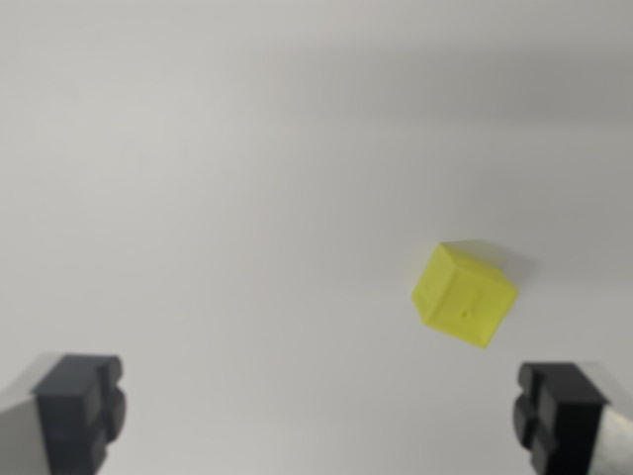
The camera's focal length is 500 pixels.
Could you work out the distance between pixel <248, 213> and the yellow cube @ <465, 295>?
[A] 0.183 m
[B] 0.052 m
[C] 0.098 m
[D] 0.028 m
[A]
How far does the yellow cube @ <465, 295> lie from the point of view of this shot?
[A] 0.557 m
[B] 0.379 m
[B]
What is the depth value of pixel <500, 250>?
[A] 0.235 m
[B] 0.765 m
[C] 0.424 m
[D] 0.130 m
[C]
